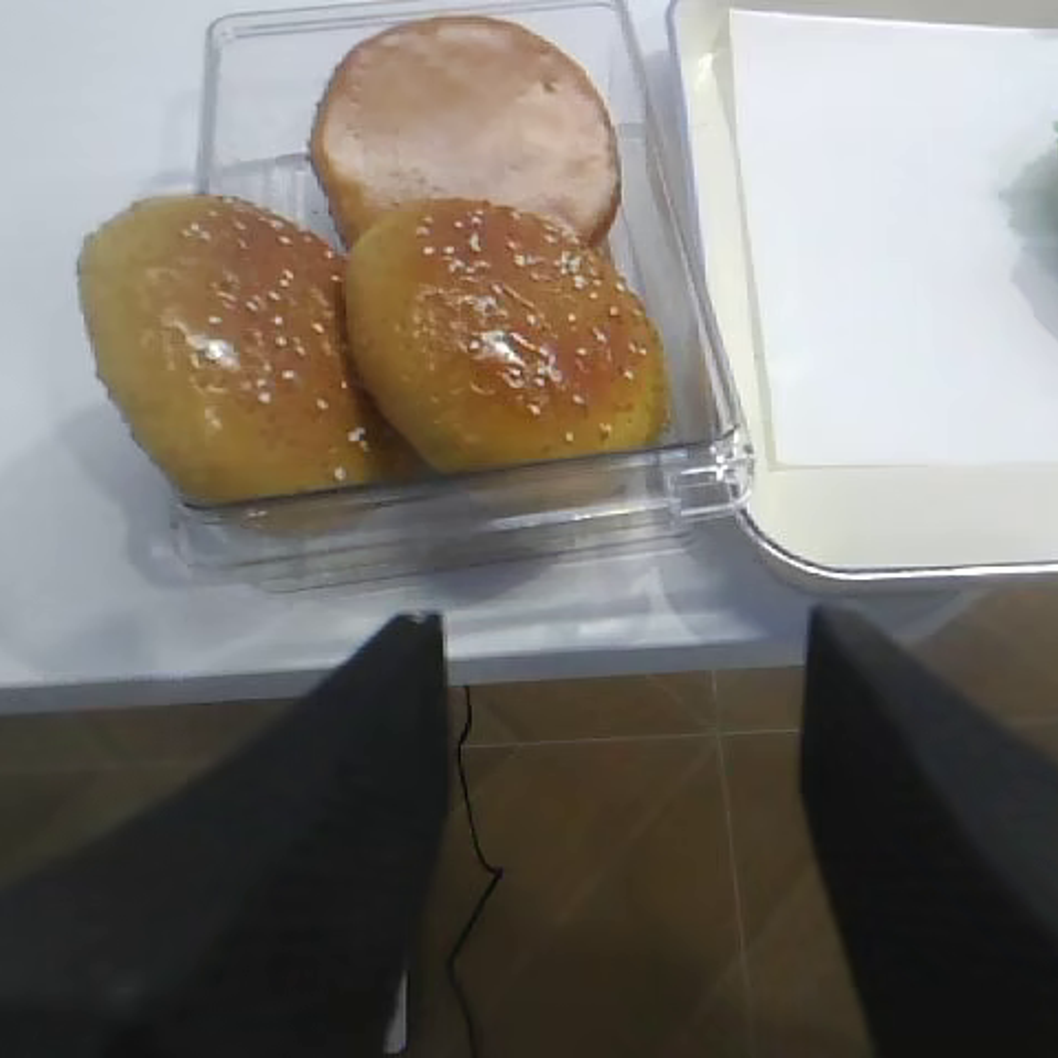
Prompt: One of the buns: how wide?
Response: 7.2 cm

